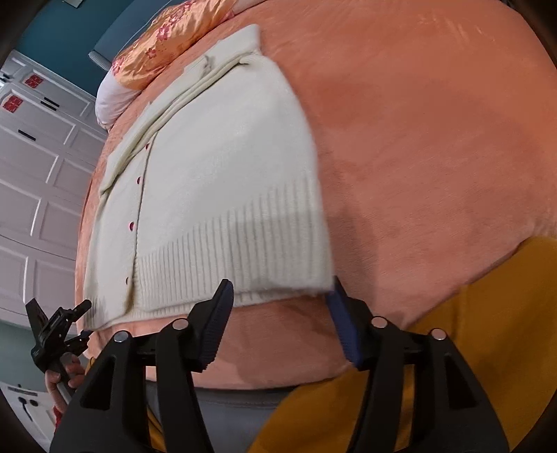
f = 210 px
### Depth to pixel <314, 372>, please.
About 10.5 cm

### Estimate the real-world distance between pixel <269, 136> and pixel <314, 372>.
About 16.9 cm

### Can you measure pixel <203, 231> to pixel <249, 203>?
About 4.7 cm

### Ranking pixel <420, 335> and pixel <112, 126> by distance from the camera, which comes out farther?
Pixel <112, 126>

